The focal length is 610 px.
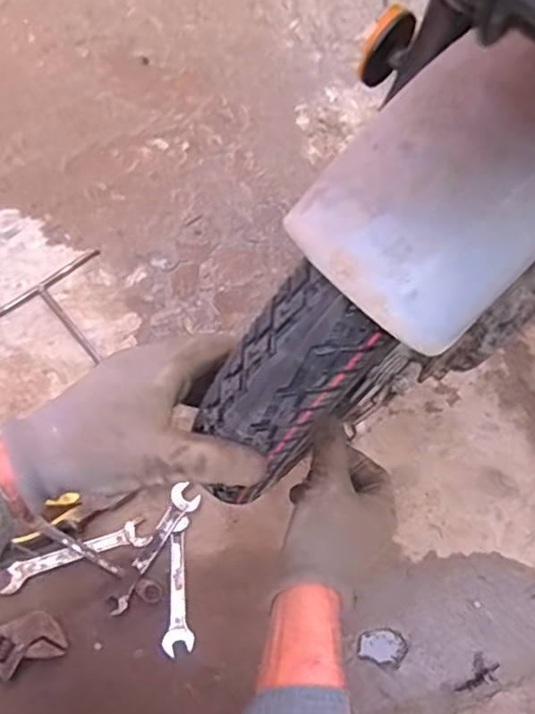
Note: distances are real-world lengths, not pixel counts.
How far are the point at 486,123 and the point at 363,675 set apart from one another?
0.550 metres

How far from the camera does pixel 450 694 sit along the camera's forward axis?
1.963ft

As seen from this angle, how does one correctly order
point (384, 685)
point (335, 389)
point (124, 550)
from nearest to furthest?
point (335, 389)
point (384, 685)
point (124, 550)

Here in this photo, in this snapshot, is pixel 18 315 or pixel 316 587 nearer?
pixel 316 587

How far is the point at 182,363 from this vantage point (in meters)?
0.364

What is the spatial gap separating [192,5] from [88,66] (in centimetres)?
18.4

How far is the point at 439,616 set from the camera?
0.630m

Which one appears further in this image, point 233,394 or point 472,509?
point 472,509

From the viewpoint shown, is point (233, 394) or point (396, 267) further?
point (233, 394)

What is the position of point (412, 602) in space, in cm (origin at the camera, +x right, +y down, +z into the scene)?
(15.9, 26.9, 63.7)

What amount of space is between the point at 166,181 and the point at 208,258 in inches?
5.02

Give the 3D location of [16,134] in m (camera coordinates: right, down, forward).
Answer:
(-0.345, -0.301, 0.895)

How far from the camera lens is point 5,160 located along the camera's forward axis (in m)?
0.881

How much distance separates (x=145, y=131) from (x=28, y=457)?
2.199 feet

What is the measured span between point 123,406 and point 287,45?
769 mm

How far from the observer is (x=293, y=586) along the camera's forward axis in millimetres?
403

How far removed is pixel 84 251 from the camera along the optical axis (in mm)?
818

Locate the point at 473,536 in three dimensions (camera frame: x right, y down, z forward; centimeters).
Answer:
(23.2, 20.3, 66.4)

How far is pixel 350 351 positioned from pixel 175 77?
2.458 ft

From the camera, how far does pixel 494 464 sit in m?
0.695

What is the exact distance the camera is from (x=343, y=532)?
1.406 feet

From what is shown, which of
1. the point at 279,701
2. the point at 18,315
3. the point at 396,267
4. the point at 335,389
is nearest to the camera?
the point at 396,267

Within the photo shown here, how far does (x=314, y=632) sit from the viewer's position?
1.253 feet
